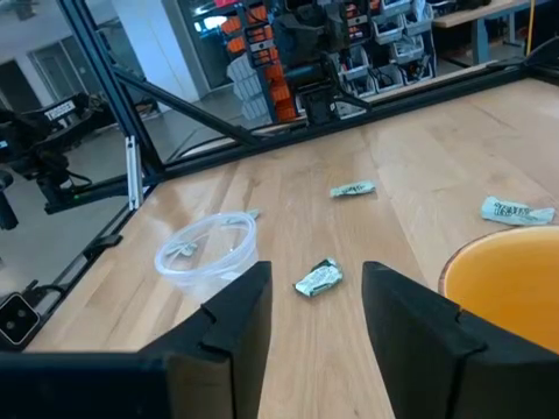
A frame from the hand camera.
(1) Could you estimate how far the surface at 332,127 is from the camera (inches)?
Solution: Around 27.9 inches.
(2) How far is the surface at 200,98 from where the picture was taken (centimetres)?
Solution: Around 496.7 centimetres.
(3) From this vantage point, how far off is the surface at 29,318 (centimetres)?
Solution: Around 41.8 centimetres.
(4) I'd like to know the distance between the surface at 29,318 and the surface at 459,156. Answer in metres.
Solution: Around 0.547 metres.
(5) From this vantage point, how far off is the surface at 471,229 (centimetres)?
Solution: Around 34.7 centimetres.
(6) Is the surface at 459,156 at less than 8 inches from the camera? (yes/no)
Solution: No.
